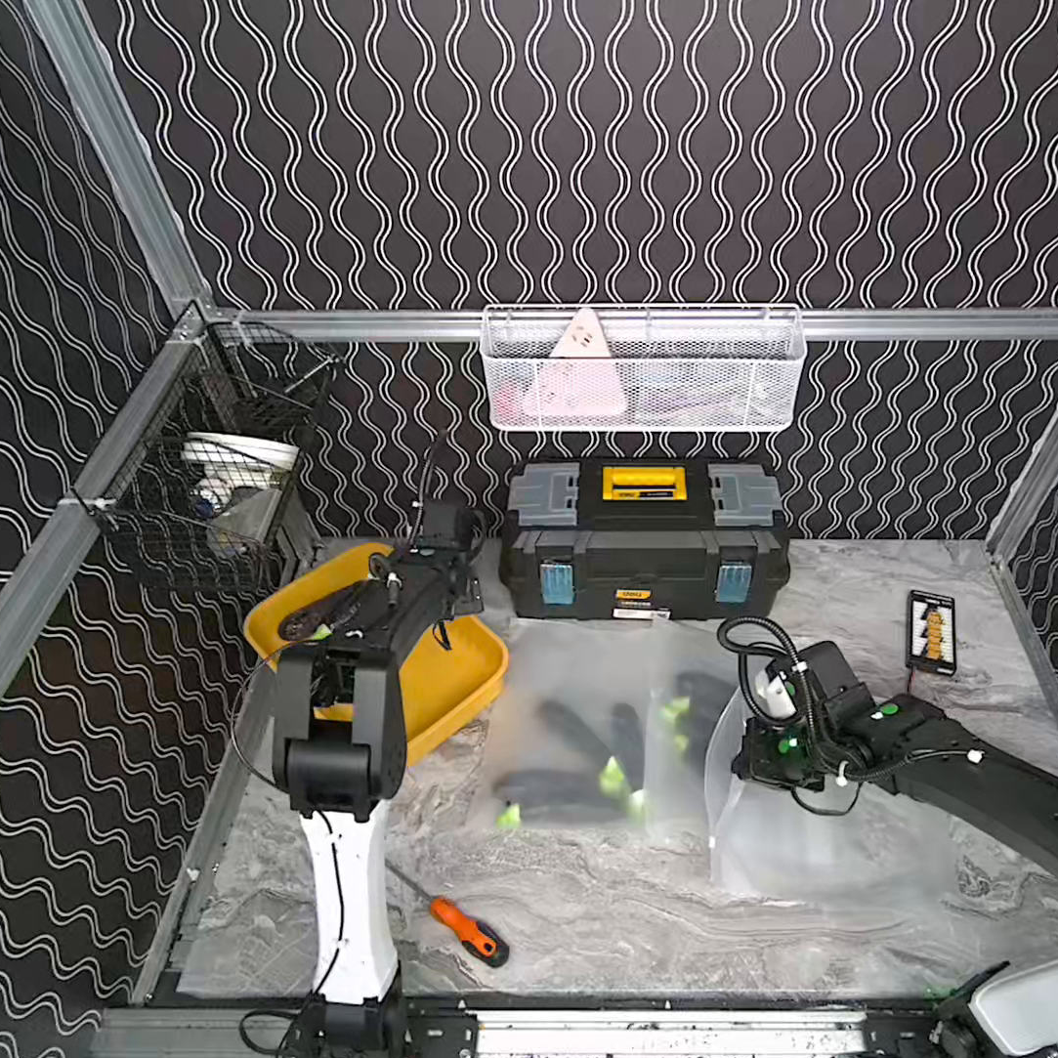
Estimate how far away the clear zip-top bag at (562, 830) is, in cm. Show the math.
Real size ≈ 20.3 cm
Opposite edges: (481, 825), (644, 834)
Size in pixels = √((644 - 481)² + (834 - 825)²) = 163 px
Focal length ≈ 730 px
Depth = focal length · real size / size in pixels = 730 · 20.3 / 163 = 90.9 cm
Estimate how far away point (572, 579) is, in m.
1.024
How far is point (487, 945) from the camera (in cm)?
80.3
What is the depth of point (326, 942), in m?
0.634
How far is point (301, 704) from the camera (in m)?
0.584
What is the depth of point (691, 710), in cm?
100.2
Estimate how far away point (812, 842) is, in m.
0.897
